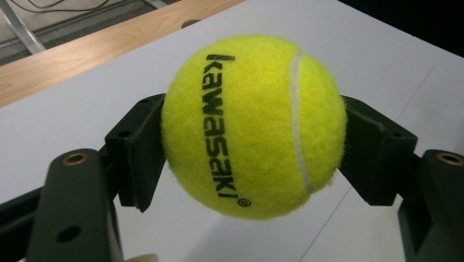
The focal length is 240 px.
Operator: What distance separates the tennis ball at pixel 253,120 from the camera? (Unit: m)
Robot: 0.071 m from the camera.
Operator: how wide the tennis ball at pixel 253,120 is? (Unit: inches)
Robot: That'd be about 2.5 in.
